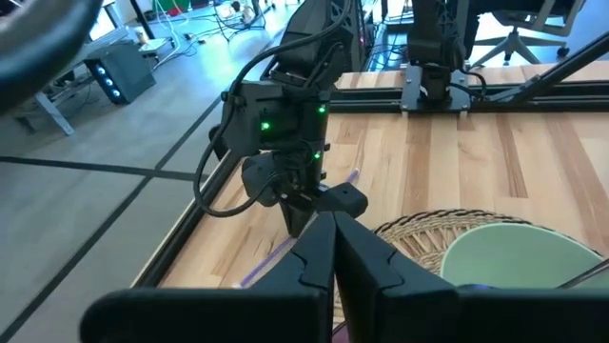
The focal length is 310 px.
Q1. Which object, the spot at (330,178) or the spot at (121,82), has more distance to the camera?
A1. Given the spot at (330,178) and the spot at (121,82), the farther one from the lens is the spot at (121,82).

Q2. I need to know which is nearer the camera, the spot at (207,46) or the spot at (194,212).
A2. Between the spot at (207,46) and the spot at (194,212), the one more in the foreground is the spot at (194,212).

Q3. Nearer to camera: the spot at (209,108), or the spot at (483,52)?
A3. Weighing the spot at (209,108) against the spot at (483,52) for camera distance, the nearer is the spot at (483,52).

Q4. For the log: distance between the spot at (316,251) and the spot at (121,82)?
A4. A straight line from the spot at (316,251) to the spot at (121,82) would be 12.7 ft long.

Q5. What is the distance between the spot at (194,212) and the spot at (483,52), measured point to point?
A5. Measured in 3D, the distance from the spot at (194,212) to the spot at (483,52) is 7.7 ft.

